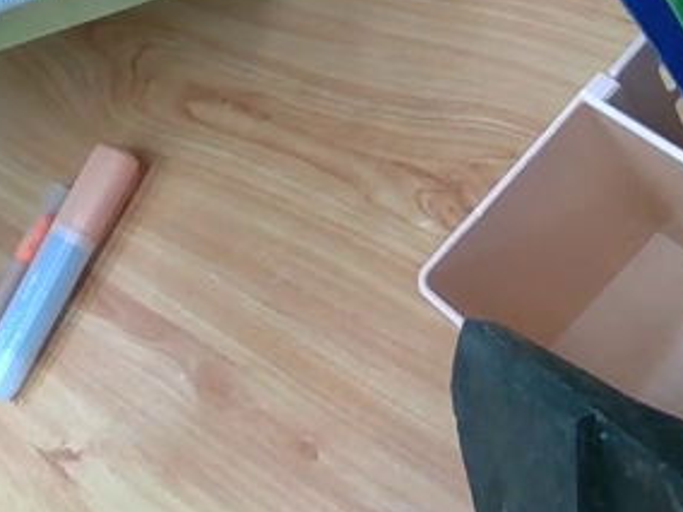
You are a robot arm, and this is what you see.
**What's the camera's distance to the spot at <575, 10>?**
approximately 38 cm

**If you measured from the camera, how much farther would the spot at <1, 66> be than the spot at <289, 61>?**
approximately 9 cm

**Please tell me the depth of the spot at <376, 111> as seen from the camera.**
approximately 40 cm

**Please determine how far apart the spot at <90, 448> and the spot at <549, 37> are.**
approximately 23 cm

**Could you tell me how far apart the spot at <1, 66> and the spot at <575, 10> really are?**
approximately 29 cm

